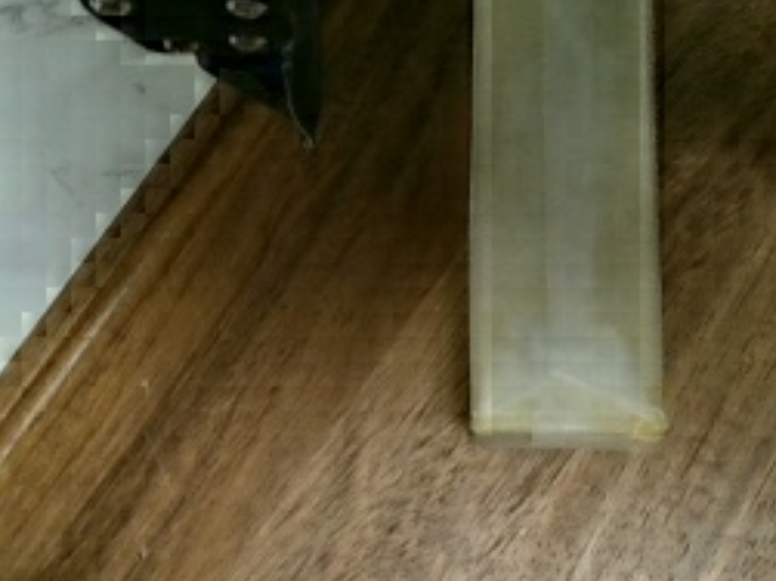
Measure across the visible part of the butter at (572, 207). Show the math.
True size: about 3.1 cm
Endpoints: (471, 207), (656, 207)
Size in the image = 656 - 471 = 185 px
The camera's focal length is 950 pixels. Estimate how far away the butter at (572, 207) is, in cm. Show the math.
Depth = focal length * true size / size in the image = 950 * 3.1 / 185 = 15.9 cm
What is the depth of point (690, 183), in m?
0.192
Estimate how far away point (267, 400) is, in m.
0.197
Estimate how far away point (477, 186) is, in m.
0.169
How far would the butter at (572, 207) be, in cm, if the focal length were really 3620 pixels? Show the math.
Depth = focal length * true size / size in the image = 3620 * 3.1 / 185 = 60.7 cm
